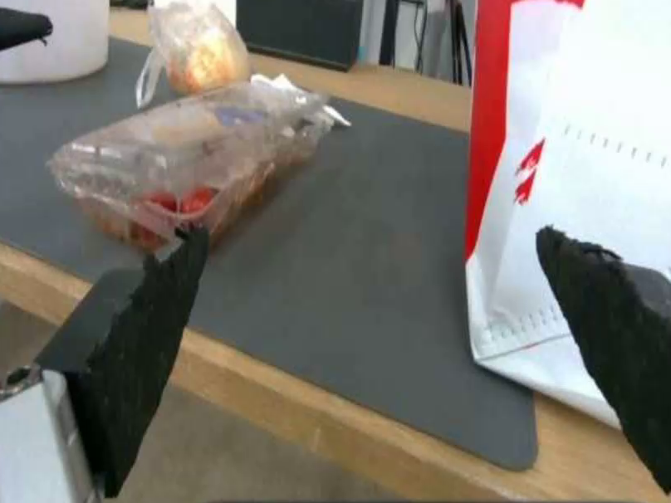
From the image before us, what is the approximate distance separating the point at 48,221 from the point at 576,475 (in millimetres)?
304

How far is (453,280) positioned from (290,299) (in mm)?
108

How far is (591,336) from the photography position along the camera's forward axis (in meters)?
0.10

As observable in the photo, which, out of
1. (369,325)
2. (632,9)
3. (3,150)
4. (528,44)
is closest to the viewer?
(632,9)

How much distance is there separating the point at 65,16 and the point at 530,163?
460 millimetres

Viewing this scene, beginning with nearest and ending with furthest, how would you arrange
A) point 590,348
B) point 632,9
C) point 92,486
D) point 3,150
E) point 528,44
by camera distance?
point 92,486
point 590,348
point 632,9
point 528,44
point 3,150

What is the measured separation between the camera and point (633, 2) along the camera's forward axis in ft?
0.47

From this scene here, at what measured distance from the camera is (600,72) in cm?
15.5

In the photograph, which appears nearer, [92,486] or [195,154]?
[92,486]

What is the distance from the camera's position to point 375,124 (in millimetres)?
477

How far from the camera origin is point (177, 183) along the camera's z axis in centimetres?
23.9

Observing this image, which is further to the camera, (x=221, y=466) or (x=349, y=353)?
(x=221, y=466)

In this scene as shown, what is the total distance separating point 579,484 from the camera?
17.3 centimetres

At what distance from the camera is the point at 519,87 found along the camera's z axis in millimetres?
183

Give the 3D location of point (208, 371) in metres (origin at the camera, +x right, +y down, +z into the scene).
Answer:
(-0.062, 0.044, 0.199)

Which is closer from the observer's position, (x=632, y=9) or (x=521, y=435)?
(x=632, y=9)

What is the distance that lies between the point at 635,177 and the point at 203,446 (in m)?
1.15

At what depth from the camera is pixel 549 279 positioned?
0.12 metres

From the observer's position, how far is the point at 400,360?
20.7 centimetres

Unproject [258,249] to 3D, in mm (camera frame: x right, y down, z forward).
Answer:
(-49, -1, 259)

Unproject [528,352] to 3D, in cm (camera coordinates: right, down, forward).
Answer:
(9.4, 3.7, 19.4)

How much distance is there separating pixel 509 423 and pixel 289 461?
1027 mm

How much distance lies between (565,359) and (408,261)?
11.0cm
